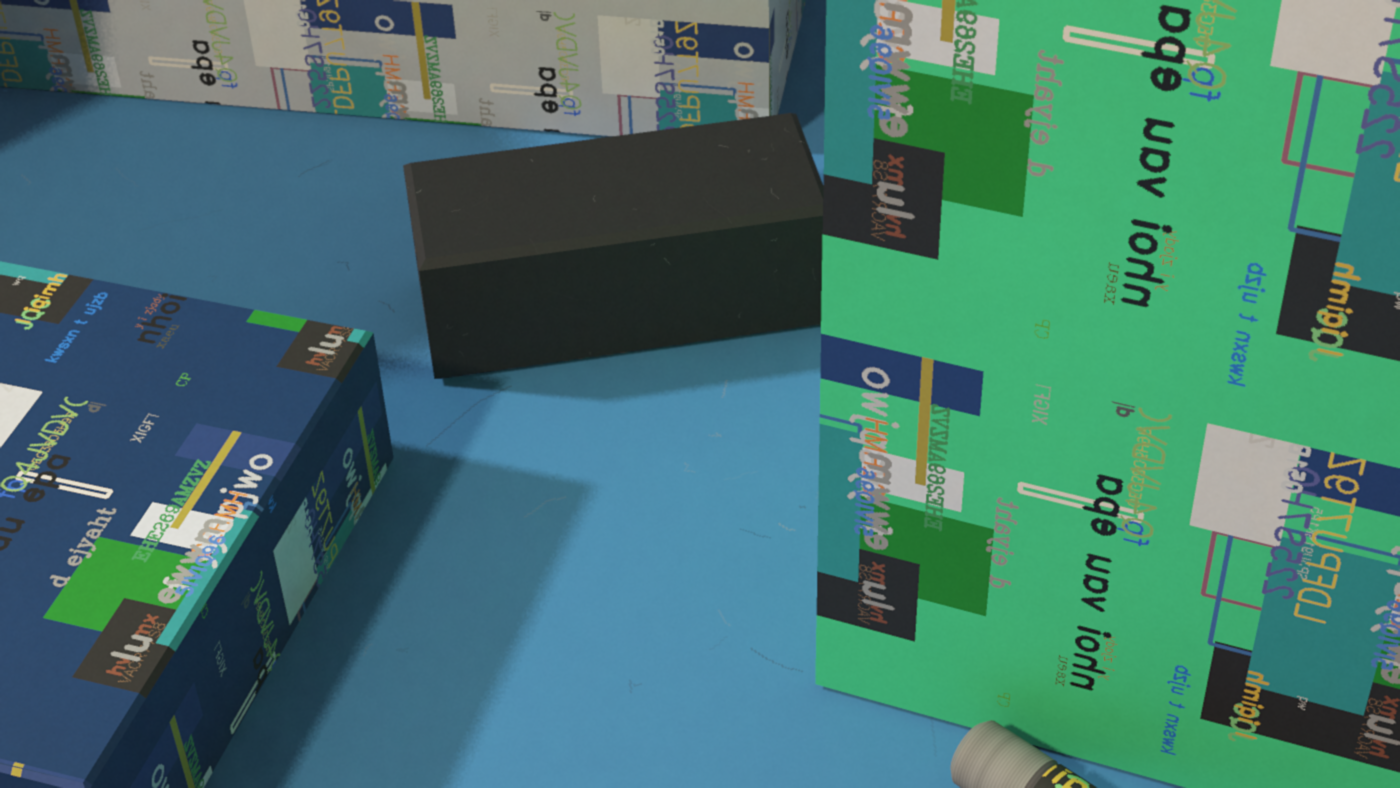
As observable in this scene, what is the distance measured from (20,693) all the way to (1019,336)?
0.428 feet

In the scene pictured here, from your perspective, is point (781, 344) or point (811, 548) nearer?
point (811, 548)

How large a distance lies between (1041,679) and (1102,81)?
0.094m

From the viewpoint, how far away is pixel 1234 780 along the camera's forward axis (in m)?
0.294

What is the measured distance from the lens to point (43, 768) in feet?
0.892

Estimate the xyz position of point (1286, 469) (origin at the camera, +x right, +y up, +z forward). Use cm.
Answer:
(6.7, -0.9, 25.7)

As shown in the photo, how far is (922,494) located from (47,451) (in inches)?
4.81

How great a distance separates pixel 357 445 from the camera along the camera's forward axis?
1.092 feet

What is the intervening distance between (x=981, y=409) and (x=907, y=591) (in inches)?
1.40

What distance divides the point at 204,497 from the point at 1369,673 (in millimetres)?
152

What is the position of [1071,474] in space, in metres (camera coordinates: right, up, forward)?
(0.044, -0.010, 0.269)

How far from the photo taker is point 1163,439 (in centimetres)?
26.0

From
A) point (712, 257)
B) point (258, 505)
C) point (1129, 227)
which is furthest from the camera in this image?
point (712, 257)

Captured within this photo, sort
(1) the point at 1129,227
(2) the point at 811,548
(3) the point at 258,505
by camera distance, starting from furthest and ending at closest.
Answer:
(2) the point at 811,548, (3) the point at 258,505, (1) the point at 1129,227

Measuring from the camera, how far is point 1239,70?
225 mm

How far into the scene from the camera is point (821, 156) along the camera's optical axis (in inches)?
15.90

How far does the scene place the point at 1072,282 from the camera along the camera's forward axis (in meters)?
0.250

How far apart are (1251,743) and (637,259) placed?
121 millimetres

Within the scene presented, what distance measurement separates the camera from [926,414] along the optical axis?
27.2 centimetres

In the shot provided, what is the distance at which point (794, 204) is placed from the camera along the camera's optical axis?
0.353 meters

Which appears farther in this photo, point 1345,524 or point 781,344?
point 781,344

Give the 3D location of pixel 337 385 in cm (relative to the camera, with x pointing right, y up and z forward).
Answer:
(-5.2, 0.1, 32.2)
